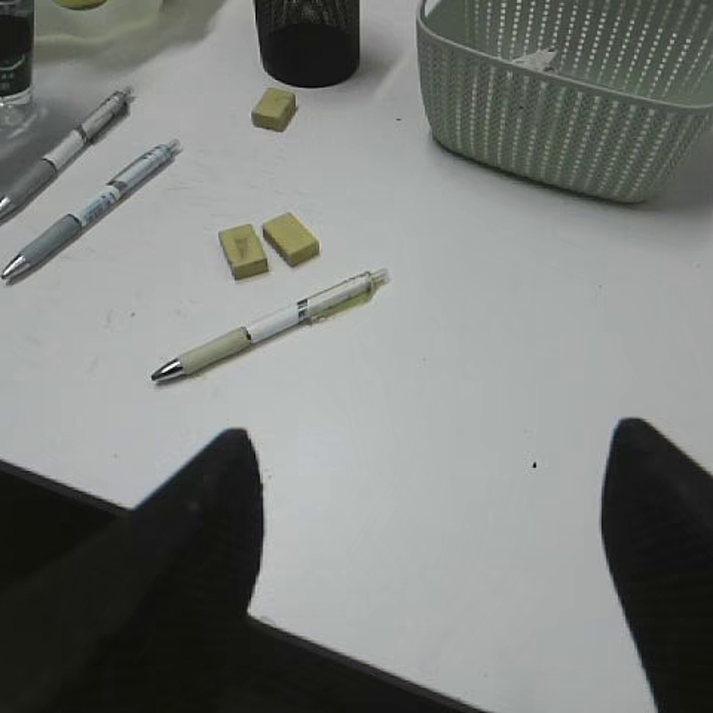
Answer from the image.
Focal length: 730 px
Where would you grab the yellow-brown eraser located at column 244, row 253, its left or right side, to pull it in toward the middle of the image?
right
Suppose the image is cut in two down the middle and only the right piece is saved. Is the yellow-brown eraser in the saved piece?
no
